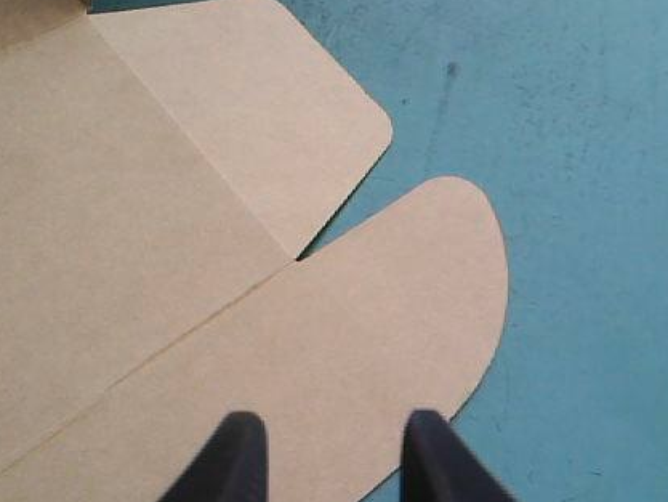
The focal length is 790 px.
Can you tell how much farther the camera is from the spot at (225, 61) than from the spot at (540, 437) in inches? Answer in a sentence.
I'd say 3.8 inches.
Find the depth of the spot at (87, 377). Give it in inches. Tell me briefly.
Approximately 13.0 inches.
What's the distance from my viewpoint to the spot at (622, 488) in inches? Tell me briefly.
Approximately 13.0 inches.
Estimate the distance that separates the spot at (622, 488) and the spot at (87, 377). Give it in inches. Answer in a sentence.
The distance is about 8.9 inches.
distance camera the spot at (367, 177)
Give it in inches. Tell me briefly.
About 15.9 inches.
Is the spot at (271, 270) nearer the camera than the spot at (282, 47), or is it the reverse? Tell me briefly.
The spot at (271, 270).
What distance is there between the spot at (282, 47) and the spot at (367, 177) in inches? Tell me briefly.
~3.9 inches
